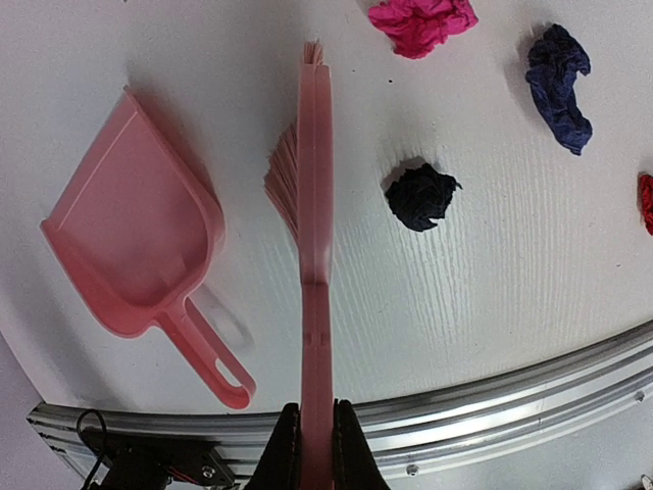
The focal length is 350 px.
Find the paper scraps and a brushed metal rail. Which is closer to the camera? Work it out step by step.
Paper scraps: at (421, 197), depth ≈ 17.2 cm
Brushed metal rail: at (530, 393), depth ≈ 22.5 cm
Comparison: 17.2 < 22.5
Answer: paper scraps
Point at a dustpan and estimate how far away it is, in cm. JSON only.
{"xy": [132, 245], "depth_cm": 22.4}
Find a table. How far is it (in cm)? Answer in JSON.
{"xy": [490, 296], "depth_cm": 21.0}
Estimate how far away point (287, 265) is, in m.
0.217
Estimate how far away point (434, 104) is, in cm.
17.4
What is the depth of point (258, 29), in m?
0.169
